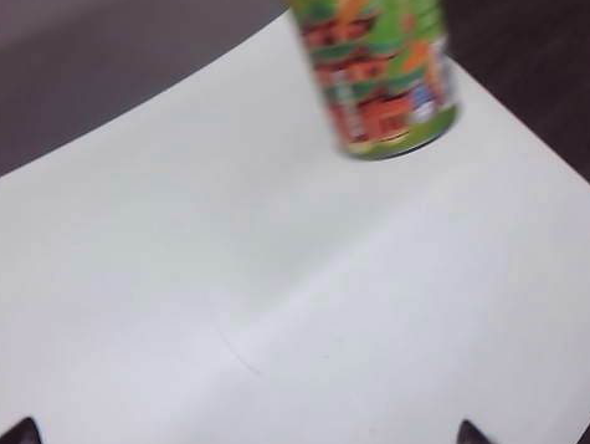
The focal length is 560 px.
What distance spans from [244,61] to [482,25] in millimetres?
1355

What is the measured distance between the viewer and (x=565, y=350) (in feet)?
1.520

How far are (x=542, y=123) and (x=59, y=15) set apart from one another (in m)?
1.253

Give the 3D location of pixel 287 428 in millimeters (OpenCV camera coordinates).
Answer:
(-5, 141, 388)

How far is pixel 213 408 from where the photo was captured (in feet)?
1.260

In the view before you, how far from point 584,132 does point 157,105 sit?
1418mm

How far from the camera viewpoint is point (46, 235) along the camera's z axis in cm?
41.3

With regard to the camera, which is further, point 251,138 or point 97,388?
point 251,138

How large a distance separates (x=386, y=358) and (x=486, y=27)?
149.0 centimetres

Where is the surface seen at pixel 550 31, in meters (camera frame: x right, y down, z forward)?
(0.782, -0.581, 1.718)

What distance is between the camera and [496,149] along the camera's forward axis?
0.549 meters

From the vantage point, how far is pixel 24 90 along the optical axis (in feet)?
2.754

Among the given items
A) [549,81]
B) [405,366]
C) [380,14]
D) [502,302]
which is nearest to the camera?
[380,14]

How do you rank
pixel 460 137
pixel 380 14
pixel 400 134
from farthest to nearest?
pixel 460 137, pixel 400 134, pixel 380 14

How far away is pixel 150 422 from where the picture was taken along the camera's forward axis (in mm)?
372

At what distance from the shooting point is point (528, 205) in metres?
0.525

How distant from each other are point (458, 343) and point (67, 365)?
287 millimetres

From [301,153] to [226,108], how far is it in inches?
3.04

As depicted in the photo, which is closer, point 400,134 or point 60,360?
point 400,134

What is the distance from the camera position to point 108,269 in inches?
16.20

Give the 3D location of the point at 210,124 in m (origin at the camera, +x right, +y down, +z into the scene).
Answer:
(-0.073, -0.084, 0.487)

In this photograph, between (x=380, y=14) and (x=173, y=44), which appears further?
(x=173, y=44)

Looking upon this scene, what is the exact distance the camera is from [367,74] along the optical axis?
255 mm
